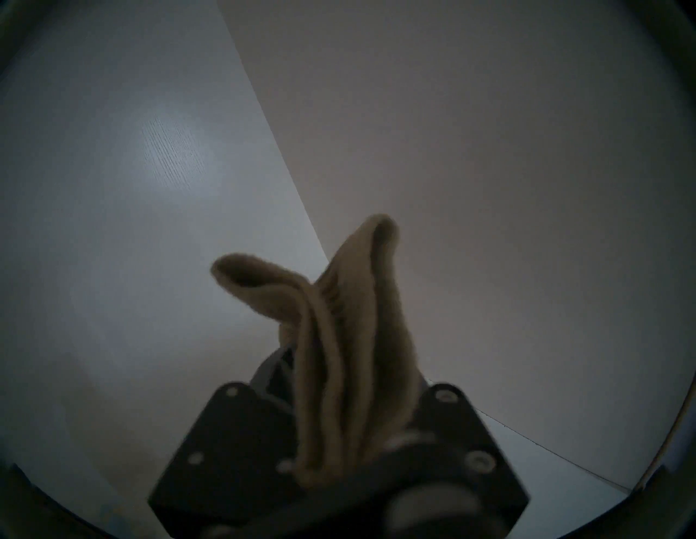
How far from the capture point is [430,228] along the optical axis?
0.241m

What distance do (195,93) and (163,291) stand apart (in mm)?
335

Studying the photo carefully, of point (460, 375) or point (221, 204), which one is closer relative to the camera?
point (460, 375)

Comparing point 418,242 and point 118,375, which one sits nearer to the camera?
point 418,242

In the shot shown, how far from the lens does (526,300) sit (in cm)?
18.6

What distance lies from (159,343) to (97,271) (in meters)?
0.155

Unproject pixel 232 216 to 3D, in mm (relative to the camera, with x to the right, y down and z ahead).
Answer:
(-192, -86, 446)

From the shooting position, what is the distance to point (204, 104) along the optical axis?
402 millimetres

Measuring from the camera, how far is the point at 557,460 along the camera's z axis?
21.3cm

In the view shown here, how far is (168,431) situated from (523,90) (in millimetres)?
658

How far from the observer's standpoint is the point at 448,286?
0.847 feet

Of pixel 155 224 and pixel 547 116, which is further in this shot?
pixel 155 224

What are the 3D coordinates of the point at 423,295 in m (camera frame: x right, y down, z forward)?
(0.092, 0.034, 0.304)

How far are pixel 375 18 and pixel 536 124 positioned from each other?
5.62 inches

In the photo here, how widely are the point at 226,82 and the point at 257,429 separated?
0.531m

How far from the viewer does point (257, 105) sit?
440 mm

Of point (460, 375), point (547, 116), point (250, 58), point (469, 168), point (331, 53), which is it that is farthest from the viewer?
point (250, 58)

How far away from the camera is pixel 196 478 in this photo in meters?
0.047

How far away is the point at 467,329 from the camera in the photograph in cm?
26.5

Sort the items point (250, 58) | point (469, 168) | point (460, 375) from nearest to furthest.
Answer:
point (469, 168), point (460, 375), point (250, 58)

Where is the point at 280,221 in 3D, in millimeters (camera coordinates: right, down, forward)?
(-117, -82, 485)

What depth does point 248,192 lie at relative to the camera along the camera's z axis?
1.489ft

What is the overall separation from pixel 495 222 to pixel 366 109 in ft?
0.498
